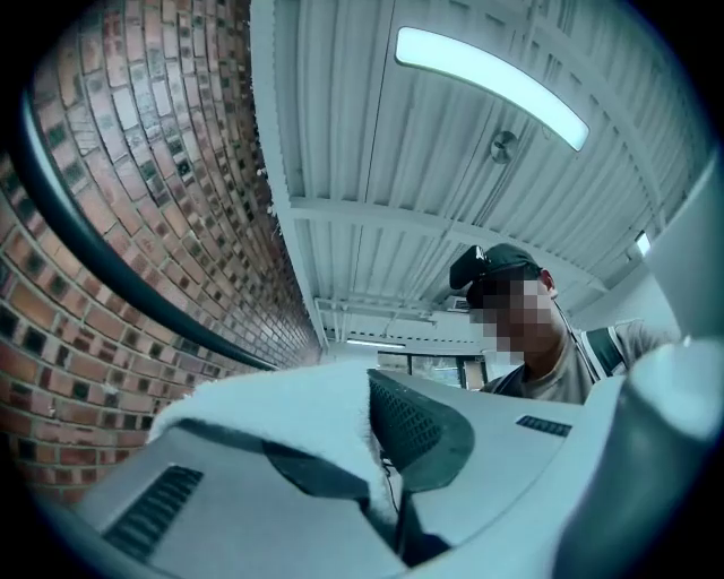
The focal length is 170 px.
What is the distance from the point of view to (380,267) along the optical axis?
2162 millimetres

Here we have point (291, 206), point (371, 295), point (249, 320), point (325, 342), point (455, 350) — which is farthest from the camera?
point (455, 350)

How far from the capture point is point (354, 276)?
234.7 cm

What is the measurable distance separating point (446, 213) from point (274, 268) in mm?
1554

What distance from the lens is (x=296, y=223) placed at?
5.510 ft

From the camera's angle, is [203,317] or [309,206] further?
[309,206]

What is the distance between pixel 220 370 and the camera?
628 millimetres

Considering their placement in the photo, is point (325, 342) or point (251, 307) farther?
point (325, 342)

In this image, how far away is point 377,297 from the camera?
8.739 feet

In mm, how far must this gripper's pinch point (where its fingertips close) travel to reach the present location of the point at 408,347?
4716

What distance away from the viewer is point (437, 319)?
253.2 cm

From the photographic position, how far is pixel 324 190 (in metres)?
1.379

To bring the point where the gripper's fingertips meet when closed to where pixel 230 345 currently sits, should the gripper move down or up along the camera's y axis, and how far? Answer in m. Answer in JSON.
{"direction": "down", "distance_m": 0.041}

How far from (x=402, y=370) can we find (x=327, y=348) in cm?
204.6

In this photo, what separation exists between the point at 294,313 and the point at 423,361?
4030 mm

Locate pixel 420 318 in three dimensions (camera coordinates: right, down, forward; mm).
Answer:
(1005, 556, 2813)

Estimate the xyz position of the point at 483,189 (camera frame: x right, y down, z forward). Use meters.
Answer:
(1.048, -0.832, 1.170)

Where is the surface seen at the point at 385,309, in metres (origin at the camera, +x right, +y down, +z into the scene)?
(0.367, 0.364, 2.623)

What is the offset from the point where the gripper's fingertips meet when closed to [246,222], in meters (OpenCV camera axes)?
(-0.599, -0.380, 0.639)

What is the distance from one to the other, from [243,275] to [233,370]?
1.706ft

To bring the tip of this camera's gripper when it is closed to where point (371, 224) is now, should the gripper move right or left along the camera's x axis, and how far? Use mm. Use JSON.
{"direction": "right", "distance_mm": 78}

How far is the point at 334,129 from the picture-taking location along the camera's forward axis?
0.951 meters

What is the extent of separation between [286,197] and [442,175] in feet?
4.067

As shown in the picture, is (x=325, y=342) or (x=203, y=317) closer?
(x=203, y=317)

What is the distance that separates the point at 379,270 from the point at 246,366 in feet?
5.830

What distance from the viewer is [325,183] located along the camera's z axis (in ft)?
4.353

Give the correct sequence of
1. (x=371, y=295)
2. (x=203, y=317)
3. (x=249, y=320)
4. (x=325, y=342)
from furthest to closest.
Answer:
(x=325, y=342) > (x=371, y=295) > (x=249, y=320) > (x=203, y=317)
